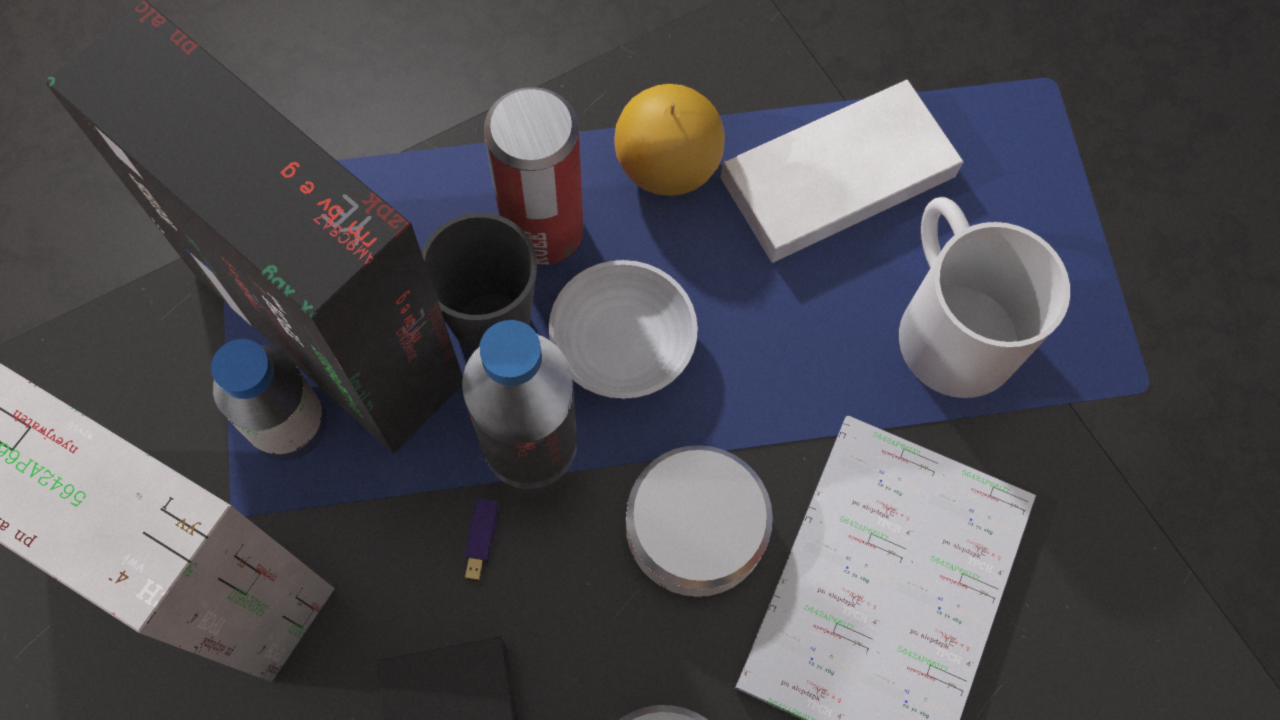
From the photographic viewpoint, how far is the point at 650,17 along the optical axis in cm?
181.4

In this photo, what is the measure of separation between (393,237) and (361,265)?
0.064 feet

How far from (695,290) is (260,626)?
0.336 metres

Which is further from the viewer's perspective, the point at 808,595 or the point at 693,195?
the point at 693,195

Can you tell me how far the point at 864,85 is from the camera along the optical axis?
5.846 ft

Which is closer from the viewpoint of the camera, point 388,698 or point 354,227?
point 354,227

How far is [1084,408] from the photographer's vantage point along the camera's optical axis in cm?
161.6

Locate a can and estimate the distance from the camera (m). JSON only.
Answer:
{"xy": [698, 520], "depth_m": 0.699}

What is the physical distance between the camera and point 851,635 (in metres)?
0.703

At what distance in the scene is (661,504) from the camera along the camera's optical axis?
0.702 metres

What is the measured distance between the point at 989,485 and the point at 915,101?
0.263 metres

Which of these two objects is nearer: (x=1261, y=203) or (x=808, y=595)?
(x=808, y=595)

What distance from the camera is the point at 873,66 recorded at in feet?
5.885

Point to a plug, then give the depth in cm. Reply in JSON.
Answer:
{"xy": [480, 537], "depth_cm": 71.8}

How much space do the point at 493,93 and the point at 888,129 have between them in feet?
3.459

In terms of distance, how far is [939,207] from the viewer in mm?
732

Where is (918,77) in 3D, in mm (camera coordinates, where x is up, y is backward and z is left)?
(417, -1789, -411)

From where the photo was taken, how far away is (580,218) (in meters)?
0.763

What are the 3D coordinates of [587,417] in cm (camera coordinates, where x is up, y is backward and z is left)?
(-3.6, -75.4, 3.3)
